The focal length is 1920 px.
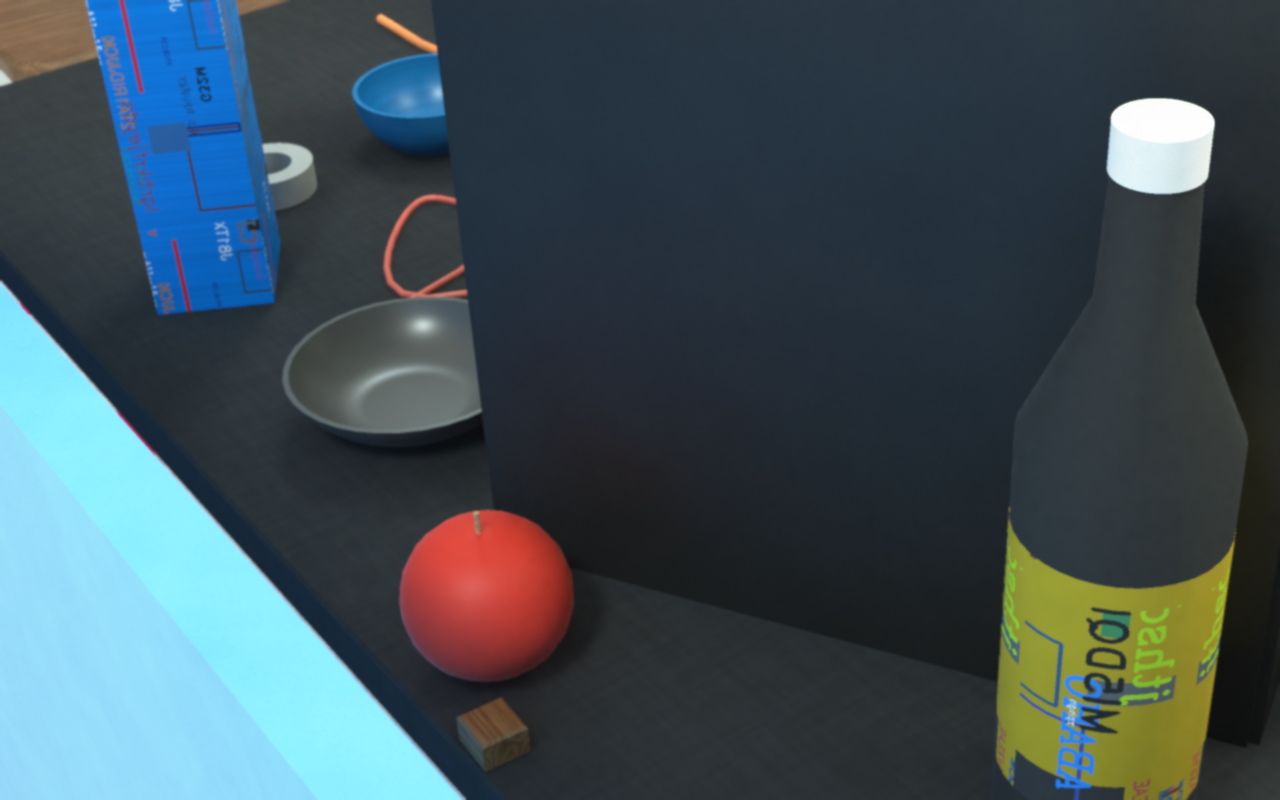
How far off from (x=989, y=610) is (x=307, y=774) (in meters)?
0.499

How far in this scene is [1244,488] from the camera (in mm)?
712

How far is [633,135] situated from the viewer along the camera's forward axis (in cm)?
75.0

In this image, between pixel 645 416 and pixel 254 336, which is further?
pixel 254 336

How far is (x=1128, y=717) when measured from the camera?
664mm

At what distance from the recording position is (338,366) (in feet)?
3.383

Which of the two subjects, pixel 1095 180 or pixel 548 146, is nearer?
pixel 1095 180

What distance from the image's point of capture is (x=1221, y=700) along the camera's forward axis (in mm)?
769

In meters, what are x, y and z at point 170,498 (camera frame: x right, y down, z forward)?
(-0.101, 0.021, 0.415)

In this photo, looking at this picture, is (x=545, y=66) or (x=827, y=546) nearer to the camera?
(x=545, y=66)

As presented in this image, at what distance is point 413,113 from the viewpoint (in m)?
1.300

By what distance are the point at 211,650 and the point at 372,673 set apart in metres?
0.495

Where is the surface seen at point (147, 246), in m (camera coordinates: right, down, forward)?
(-0.278, -0.087, 1.086)

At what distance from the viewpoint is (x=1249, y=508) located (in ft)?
2.348

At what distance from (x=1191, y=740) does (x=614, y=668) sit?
0.258 m

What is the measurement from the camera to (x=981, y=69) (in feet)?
2.196

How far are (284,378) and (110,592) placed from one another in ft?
1.886
